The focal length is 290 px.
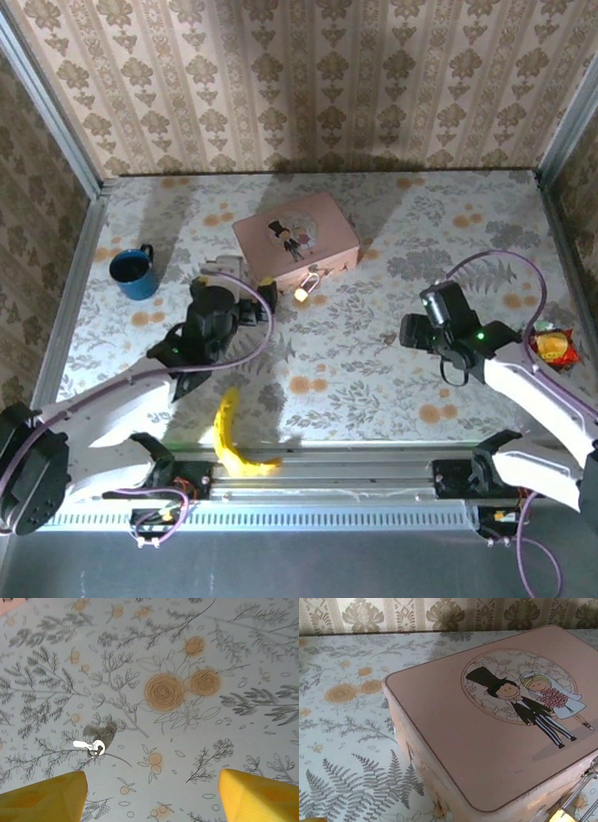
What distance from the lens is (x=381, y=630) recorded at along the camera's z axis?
0.534 meters

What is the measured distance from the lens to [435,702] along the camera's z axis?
0.267m

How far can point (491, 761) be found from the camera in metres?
0.219

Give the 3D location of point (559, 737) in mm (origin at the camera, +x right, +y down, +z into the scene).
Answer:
(94, 23, 236)

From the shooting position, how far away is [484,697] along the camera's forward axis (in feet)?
0.891

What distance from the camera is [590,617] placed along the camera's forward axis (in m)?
0.554

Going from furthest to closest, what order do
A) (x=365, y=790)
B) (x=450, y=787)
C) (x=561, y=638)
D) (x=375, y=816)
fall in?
(x=561, y=638) > (x=365, y=790) > (x=375, y=816) > (x=450, y=787)

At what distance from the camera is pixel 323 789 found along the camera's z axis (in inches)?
11.71

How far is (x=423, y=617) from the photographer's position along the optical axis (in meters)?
0.525

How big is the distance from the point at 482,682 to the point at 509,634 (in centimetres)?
27.7

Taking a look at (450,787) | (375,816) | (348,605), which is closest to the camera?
(450,787)

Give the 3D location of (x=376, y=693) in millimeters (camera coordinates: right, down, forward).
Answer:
(-98, -21, 405)

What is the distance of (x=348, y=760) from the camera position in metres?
0.323

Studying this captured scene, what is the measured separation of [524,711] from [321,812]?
0.214 meters

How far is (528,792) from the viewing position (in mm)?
199

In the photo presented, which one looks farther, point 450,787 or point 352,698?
point 352,698

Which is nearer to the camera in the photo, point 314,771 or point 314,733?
point 314,771

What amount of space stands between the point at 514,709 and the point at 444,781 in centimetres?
9.4

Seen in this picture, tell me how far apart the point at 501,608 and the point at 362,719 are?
32.2 centimetres

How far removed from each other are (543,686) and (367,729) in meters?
0.212

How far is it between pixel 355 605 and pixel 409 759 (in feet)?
1.018

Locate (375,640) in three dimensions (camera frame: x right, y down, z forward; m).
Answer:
(-0.123, -0.119, 0.507)
